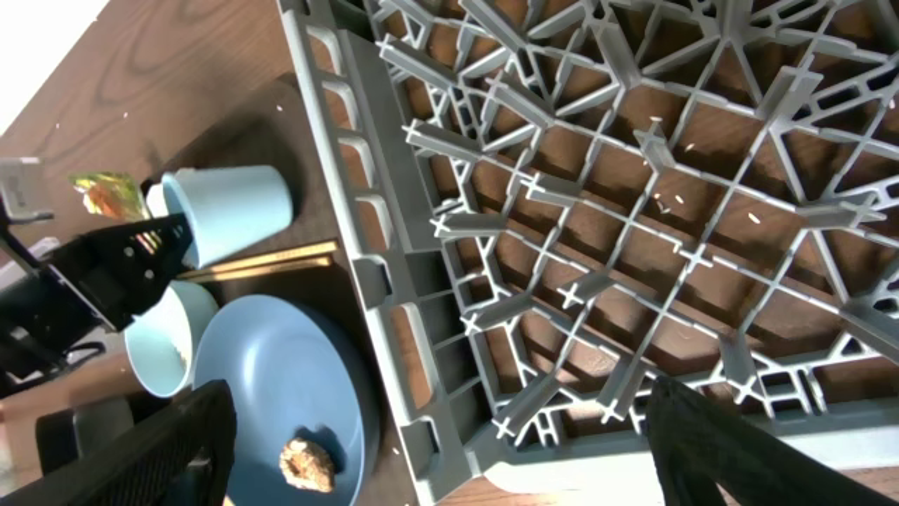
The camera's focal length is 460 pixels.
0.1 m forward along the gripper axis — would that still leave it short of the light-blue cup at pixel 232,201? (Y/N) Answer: Y.
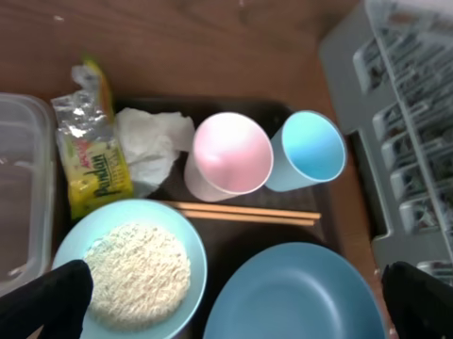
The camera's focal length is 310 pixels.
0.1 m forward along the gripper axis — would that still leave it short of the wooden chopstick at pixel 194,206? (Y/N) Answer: Y.
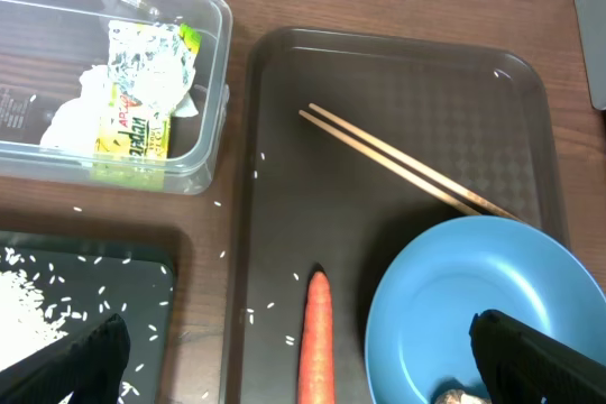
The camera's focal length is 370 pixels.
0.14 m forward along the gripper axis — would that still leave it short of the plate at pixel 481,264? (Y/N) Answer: Y.
